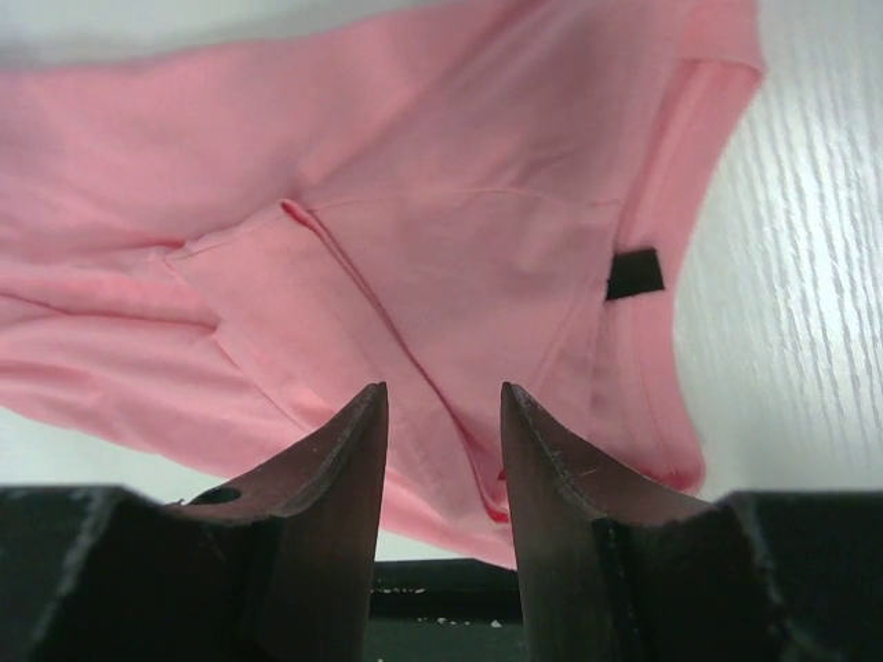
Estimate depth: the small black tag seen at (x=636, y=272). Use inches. about 7.6 in
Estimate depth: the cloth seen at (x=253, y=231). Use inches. about 9.4 in
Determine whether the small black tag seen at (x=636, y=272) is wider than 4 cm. no
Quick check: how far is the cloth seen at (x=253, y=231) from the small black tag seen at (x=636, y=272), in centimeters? about 16.2 cm
